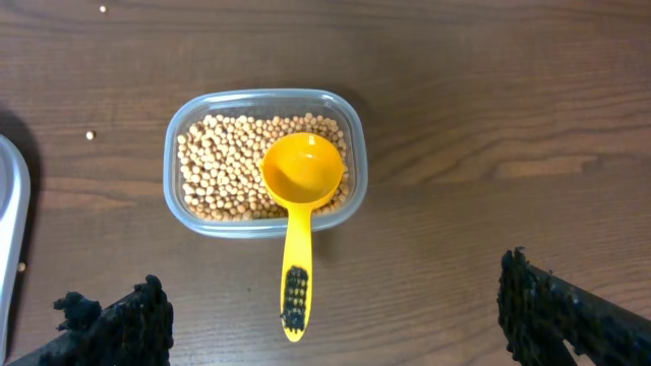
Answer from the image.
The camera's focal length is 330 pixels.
> Is the robot's tool lined up with the bowl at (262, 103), allowing 3.4 cm of error?
Nope.
> What is the forward (approach-axis) distance from the jaw tips to the bright yellow scoop, in cm?
About 18.4 cm.
> To get my fingers lined up with the bright yellow scoop, which way and how far do I move sideways, in cm?
Left: 1.8 cm.
> If I wanted my jaws lined up with the scale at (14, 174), how far would I slide sideways, in cm?
Left: 28.0 cm.
> Tell me how much farther the gripper must advance to line up with the bowl. Report lengths in cm.
About 21.2 cm.
> Depth estimate for the scale, please. Report lengths in cm.
About 29.7 cm.
